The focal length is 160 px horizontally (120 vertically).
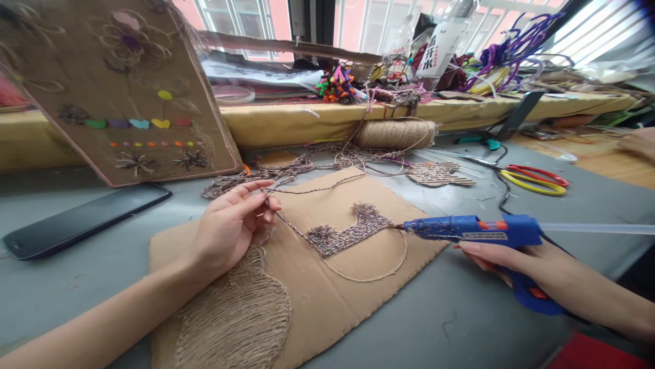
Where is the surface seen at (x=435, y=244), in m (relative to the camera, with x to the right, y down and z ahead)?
(0.136, 0.099, 0.204)

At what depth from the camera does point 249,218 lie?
0.658 feet

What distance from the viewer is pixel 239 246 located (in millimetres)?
172

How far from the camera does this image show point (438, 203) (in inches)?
10.57

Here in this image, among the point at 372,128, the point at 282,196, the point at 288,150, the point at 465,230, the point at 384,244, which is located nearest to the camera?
the point at 465,230

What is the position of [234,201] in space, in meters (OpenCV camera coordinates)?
(-0.104, 0.024, 0.180)

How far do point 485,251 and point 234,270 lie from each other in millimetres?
242

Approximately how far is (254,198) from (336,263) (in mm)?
135

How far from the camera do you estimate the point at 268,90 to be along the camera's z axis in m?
0.37

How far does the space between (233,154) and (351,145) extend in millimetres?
256

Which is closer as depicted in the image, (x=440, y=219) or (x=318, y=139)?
(x=440, y=219)

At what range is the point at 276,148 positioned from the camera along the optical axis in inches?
15.37

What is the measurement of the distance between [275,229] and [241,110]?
0.27m

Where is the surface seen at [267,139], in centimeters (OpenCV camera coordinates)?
(-12.7, -13.0, 34.5)

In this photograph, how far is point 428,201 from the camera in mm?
272

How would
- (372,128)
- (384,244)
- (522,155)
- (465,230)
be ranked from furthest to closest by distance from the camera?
(522,155), (372,128), (384,244), (465,230)

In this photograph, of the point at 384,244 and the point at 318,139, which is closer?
the point at 384,244

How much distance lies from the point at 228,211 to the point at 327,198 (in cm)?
14.0

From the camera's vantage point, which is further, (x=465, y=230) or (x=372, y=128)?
(x=372, y=128)

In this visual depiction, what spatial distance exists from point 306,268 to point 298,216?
0.279 ft

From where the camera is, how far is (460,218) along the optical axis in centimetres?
15.9

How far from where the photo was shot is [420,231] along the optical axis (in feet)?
0.59

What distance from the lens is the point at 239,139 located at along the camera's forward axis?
0.32m
